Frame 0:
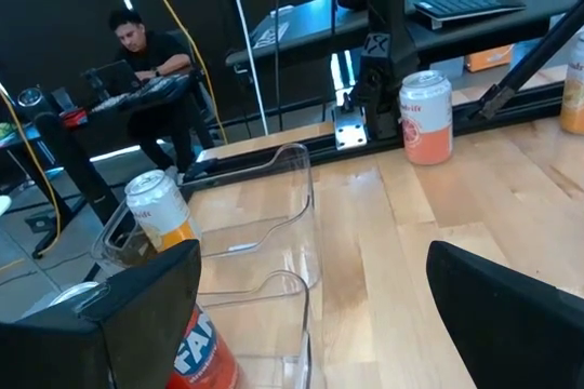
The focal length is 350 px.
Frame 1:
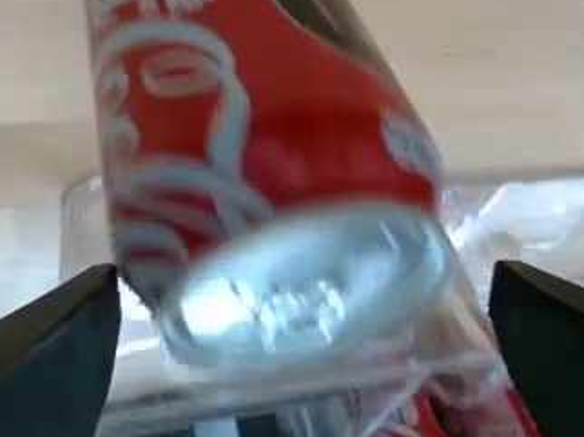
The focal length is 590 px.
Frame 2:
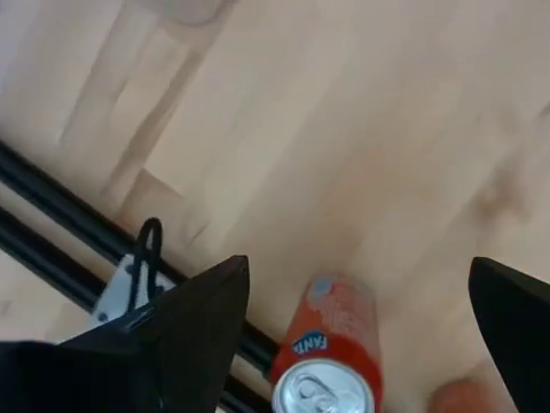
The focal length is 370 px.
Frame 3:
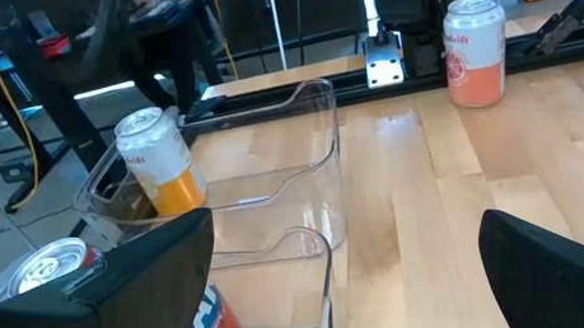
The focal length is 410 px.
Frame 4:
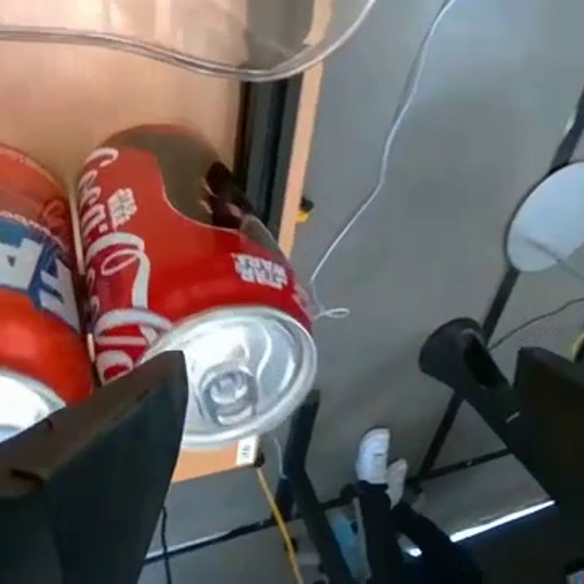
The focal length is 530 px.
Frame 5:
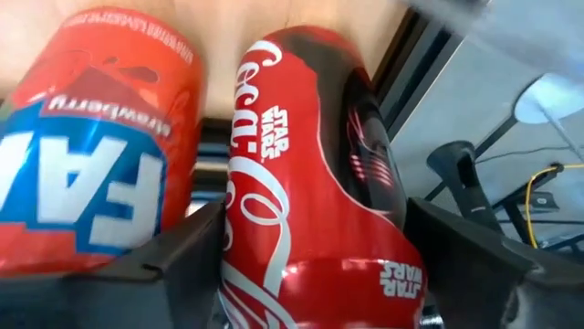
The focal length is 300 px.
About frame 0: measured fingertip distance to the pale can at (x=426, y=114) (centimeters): 42.8
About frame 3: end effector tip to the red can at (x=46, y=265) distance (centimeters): 26.1
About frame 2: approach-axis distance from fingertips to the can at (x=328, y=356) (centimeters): 6.2
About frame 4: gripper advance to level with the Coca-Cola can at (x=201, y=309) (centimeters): 3.0
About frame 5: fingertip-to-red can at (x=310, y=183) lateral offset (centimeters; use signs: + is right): -0.4
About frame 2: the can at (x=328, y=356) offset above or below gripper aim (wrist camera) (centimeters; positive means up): -8.4
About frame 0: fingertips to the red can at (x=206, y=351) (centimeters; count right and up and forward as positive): (-6.1, -15.3, 12.1)
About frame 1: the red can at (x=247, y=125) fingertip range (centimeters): 3.4
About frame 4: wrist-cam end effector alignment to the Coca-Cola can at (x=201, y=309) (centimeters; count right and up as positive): (-3.4, 0.4)
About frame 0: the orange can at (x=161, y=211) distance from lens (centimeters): 43.9
